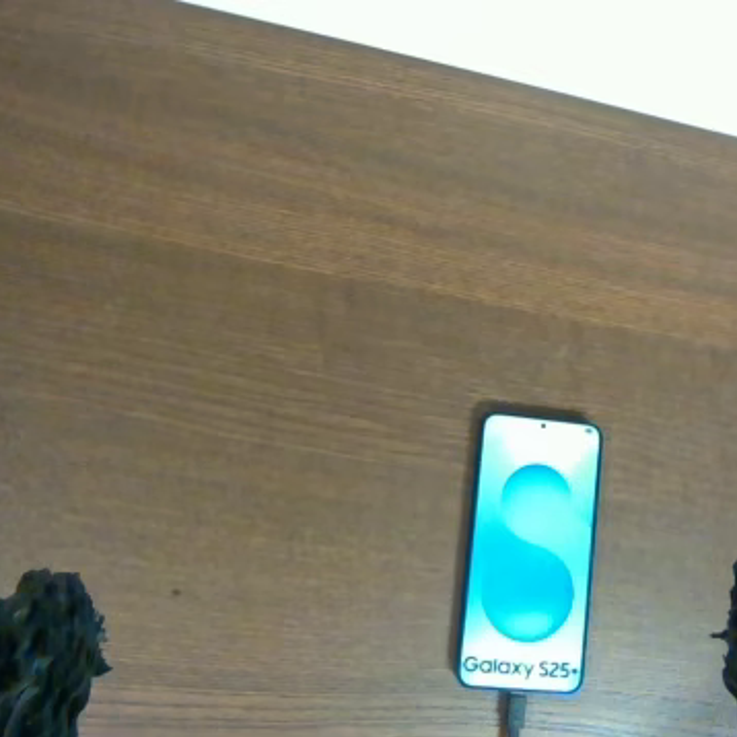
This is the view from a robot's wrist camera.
Operator: How far to go forward till I'm level with the slippery-looking phone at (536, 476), in millimeters?
Robot: 262 mm
Operator: Which way is the slippery-looking phone, left or right of the gripper jaws?
Robot: right
